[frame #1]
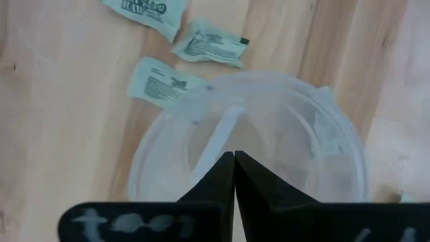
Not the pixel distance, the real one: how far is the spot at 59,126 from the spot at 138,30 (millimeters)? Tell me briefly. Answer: I'd say 96 mm.
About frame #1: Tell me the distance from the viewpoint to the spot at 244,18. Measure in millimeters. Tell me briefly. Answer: The depth is 172 mm.
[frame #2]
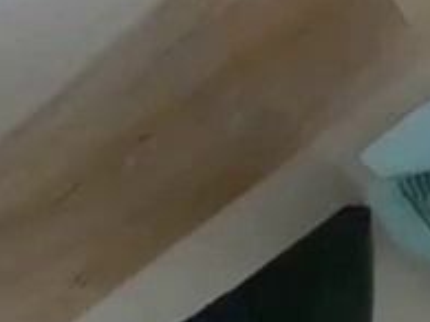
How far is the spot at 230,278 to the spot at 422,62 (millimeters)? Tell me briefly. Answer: Roughly 40 mm.
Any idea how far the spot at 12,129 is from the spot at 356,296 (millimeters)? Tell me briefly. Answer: It's about 48 mm.
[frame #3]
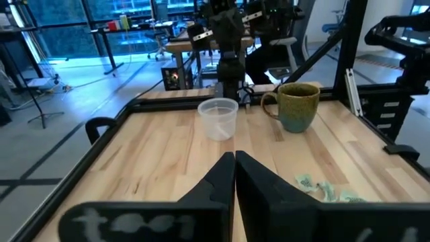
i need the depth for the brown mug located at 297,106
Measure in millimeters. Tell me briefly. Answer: Maybe 528 mm.
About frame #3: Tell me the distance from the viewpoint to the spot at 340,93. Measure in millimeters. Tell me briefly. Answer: I'd say 724 mm.
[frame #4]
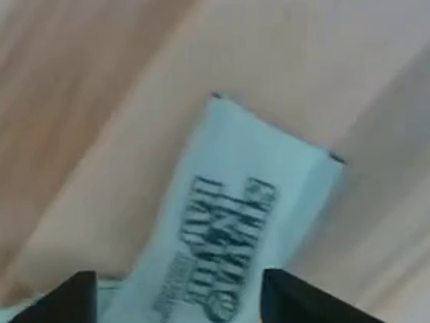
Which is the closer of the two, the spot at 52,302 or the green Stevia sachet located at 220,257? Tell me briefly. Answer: The closer one is the spot at 52,302.
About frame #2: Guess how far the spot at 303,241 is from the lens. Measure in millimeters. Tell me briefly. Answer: The camera is 90 mm from the spot at 303,241.
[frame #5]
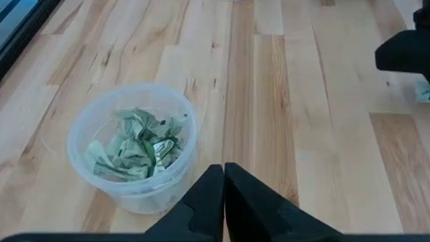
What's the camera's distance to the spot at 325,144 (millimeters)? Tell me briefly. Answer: Around 325 mm.
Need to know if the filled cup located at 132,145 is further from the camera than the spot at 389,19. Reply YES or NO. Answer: NO.
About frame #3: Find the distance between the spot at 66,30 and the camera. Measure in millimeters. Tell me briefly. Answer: The camera is 4840 mm from the spot at 66,30.
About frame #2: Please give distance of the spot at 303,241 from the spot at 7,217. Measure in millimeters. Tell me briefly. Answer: roughly 38 mm
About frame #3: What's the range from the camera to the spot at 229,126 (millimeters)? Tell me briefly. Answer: Close to 562 mm.
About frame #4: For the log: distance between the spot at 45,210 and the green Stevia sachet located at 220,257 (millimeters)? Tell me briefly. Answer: Looks like 43 mm.
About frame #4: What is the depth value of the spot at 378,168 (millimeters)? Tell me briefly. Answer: The depth is 118 mm.
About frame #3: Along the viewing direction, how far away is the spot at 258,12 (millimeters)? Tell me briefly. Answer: I'd estimate 506 mm.
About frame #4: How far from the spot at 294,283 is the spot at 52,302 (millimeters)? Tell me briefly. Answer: They're about 47 mm apart.
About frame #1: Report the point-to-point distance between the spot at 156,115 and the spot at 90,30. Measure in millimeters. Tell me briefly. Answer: It's about 80 mm.
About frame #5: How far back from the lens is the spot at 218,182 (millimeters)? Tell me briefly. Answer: Estimated at 87 mm.
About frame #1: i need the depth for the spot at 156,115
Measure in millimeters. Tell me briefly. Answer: Maybe 172 mm.
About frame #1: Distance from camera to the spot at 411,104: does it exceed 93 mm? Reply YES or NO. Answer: YES.
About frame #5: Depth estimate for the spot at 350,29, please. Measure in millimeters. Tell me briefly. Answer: The depth is 453 mm.
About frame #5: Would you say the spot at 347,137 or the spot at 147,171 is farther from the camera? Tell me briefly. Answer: The spot at 347,137, I'd say.
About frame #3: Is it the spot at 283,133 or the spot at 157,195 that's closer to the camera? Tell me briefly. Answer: The spot at 157,195.
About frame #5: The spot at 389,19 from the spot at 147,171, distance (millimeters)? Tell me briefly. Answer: The distance is about 433 mm.
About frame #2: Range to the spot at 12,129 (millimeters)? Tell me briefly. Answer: Maybe 98 mm.
